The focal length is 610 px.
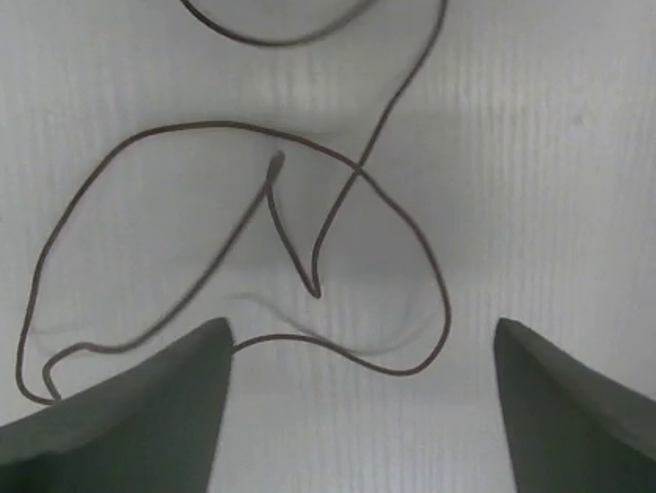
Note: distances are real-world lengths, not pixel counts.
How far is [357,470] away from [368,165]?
11.5 cm

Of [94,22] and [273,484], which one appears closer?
[94,22]

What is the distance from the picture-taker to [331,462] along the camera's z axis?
0.750 ft

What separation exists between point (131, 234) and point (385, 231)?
86 millimetres

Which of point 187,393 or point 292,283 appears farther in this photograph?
point 292,283

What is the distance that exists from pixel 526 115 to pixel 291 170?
0.256 feet

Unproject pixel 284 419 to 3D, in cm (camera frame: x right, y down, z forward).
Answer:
(-1.5, 6.4, 22.5)

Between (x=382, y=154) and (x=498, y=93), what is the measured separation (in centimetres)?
4.2

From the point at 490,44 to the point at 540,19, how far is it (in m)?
0.017

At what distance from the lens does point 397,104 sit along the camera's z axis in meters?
0.196

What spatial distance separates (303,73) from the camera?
0.195 metres

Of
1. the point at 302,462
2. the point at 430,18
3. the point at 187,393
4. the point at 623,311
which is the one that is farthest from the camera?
the point at 302,462

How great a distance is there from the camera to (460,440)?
0.735 feet

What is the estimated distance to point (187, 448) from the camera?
0.112 metres

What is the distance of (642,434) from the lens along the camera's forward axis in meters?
0.076

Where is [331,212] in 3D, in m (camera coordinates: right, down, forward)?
(0.002, -0.012, 0.205)

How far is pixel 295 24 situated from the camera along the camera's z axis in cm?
19.1

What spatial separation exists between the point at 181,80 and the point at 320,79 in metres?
0.044

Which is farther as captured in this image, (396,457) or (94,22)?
(396,457)

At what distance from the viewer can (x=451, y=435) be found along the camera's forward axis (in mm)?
224

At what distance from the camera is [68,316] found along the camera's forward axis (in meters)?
0.219

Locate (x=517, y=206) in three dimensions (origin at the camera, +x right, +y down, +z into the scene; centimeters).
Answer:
(6.4, -1.4, 20.2)

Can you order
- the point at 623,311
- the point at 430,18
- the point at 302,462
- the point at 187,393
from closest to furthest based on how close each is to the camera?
the point at 187,393, the point at 430,18, the point at 623,311, the point at 302,462
